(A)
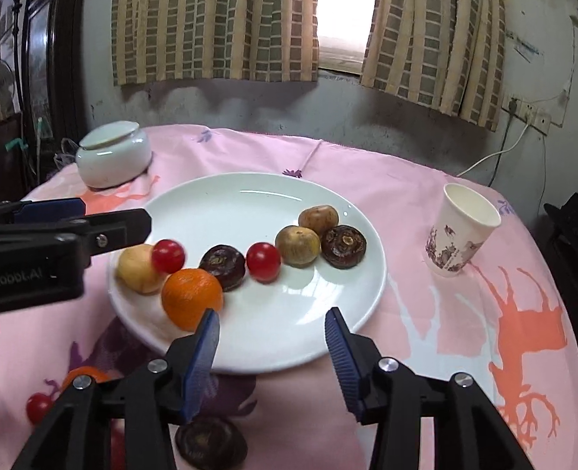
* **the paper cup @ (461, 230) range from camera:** 0.214 m
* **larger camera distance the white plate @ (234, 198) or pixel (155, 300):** the white plate @ (234, 198)
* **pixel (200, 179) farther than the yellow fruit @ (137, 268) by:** 0.127 m
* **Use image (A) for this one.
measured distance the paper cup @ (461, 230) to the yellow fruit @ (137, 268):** 0.288 m
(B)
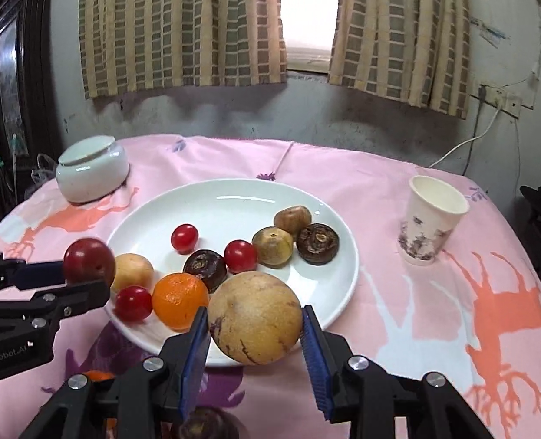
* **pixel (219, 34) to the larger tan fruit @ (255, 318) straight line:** 0.912 m
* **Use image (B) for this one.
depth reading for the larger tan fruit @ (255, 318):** 0.102 m
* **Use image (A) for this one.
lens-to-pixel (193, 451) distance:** 0.107 m
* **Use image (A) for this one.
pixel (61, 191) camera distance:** 0.334 m
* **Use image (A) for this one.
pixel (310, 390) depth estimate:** 0.163 m
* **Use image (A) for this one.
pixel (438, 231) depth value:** 0.243 m
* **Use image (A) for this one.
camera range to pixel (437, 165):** 0.859 m
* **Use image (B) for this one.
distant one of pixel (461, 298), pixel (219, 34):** pixel (219, 34)
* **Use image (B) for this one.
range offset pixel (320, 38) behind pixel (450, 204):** 0.521 m
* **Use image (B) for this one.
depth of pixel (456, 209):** 0.239 m
